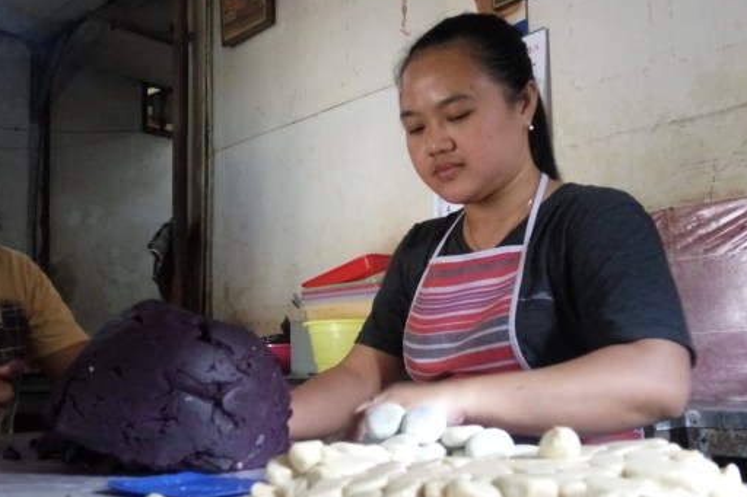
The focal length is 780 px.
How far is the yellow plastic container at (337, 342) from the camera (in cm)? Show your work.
Endpoints: (304, 324), (363, 324)
True size ≈ 19.6 cm
Apparent size = 363 - 304 = 59 px
Depth = focal length · true size / apparent size = 780 · 19.6 / 59 = 259.1 cm
